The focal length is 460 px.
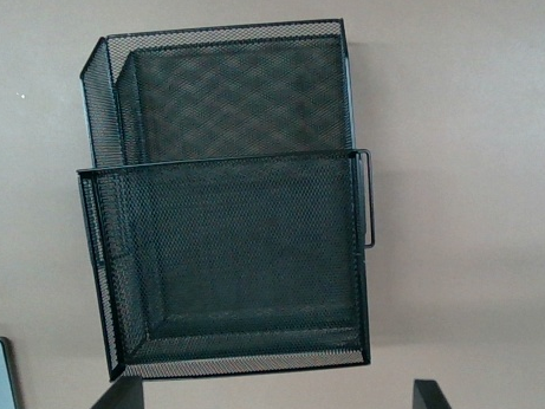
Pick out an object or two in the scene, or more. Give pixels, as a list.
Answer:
- black mesh basket (233,199)

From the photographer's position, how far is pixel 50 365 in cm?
60.6

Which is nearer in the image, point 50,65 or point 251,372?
point 251,372

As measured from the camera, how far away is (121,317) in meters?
0.46

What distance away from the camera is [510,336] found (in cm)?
54.6

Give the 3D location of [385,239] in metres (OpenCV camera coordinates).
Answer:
(0.139, 0.043, 0.548)

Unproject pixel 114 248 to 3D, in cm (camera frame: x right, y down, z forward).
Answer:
(-15.3, 4.4, 45.8)

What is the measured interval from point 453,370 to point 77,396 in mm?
489

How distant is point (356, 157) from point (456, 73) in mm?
215

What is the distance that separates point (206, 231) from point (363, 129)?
22.4cm

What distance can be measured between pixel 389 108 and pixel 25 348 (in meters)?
0.55

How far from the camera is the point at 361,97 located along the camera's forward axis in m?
0.53

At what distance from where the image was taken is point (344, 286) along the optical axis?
550mm

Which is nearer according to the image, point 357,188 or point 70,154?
point 357,188

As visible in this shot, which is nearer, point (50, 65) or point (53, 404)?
point (50, 65)

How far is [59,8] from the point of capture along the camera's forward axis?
21.86 inches

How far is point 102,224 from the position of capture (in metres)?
0.44

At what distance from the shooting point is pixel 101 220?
43.9 cm
